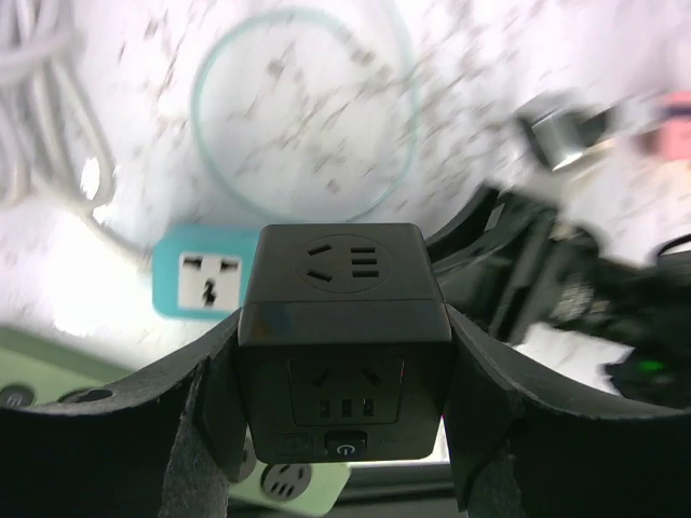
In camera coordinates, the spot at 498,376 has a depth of 87 millimeters.
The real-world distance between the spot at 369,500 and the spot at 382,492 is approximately 14 millimeters.
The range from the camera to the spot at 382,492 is 370 millimeters.
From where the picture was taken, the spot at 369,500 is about 364 millimeters away.
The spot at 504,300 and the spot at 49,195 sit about 263 millimeters from each other.
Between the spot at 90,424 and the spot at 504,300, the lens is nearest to the spot at 90,424.
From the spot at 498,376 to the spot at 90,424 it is 72 millimeters.
